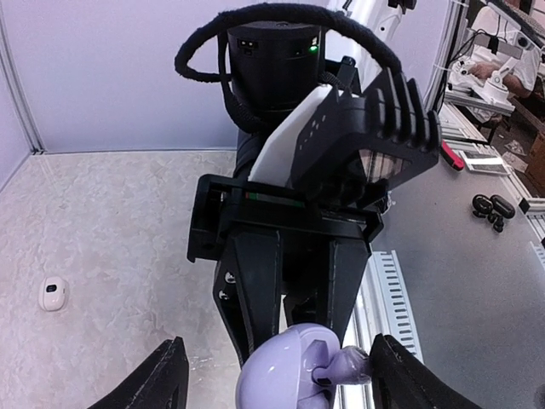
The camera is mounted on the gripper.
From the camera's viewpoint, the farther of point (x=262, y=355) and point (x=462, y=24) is point (x=462, y=24).
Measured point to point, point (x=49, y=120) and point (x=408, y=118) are 86.3 centimeters apart.
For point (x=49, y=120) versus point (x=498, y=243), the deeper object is point (x=49, y=120).
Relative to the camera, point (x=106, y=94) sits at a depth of 59.6 centimeters.
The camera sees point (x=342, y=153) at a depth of 8.3 centimeters.
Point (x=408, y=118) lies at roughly 7.2 centimeters from the camera.
